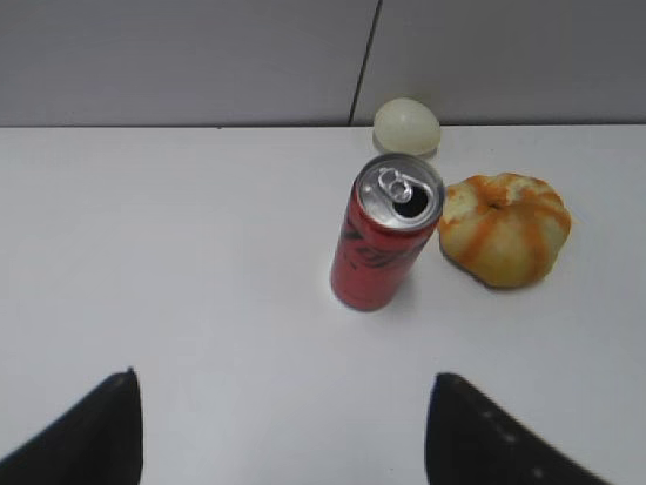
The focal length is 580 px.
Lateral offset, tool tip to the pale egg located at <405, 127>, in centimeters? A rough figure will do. Roughly 11 centimeters right.
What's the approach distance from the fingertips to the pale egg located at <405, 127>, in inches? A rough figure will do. Roughly 16 inches.
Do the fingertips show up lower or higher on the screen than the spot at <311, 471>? The fingertips are higher in the image.
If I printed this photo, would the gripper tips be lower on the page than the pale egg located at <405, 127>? Yes.
